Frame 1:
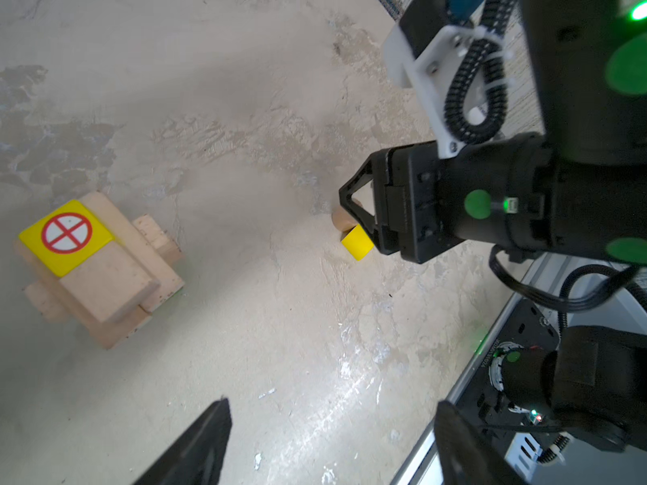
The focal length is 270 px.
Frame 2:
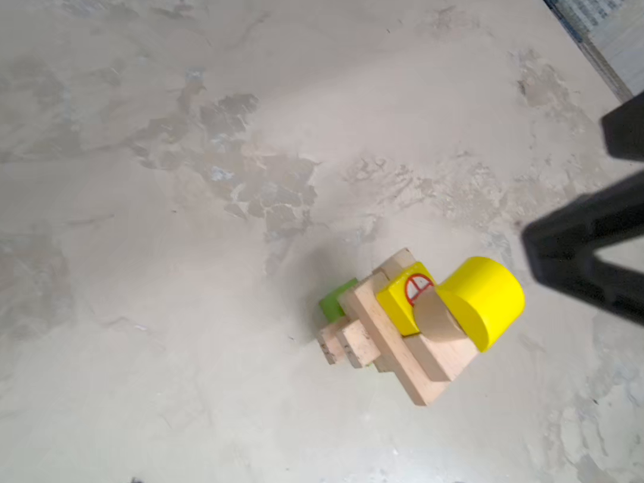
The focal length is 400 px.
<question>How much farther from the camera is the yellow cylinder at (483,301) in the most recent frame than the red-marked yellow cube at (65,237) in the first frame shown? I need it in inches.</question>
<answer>1.8 inches</answer>
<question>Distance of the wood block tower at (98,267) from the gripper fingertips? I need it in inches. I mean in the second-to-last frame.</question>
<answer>5.3 inches</answer>
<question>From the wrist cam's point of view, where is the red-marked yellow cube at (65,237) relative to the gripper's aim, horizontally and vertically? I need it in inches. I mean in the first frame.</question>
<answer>left 5.4 inches, then up 0.9 inches</answer>
